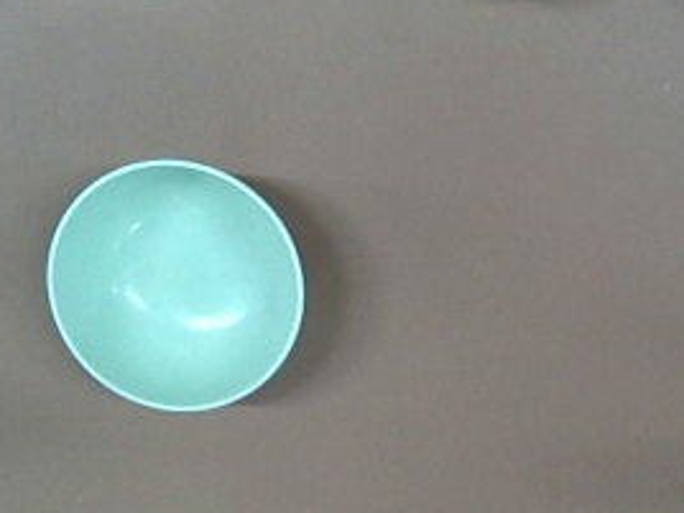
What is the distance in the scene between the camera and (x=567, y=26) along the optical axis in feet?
1.77

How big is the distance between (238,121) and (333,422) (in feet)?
0.61

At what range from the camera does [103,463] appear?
616 millimetres

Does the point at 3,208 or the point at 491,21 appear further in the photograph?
the point at 3,208

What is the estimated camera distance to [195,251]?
579 mm

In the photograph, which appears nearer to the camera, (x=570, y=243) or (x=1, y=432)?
(x=570, y=243)

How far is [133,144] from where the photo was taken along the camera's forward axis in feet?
1.89

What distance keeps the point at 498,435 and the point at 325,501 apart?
11.6 centimetres

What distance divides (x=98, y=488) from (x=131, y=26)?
0.910ft

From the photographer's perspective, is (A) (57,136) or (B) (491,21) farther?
(A) (57,136)

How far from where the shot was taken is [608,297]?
1.852ft

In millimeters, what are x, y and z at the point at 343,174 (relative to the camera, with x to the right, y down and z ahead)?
(2, -45, 568)

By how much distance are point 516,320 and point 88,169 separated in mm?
260

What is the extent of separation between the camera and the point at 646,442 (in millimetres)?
579

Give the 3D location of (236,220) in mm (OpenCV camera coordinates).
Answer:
(-58, -19, 568)

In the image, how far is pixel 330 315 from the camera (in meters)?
0.58

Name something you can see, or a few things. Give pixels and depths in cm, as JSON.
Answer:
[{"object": "green bowl", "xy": [172, 284], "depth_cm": 58.3}]

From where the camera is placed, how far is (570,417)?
58.0 centimetres
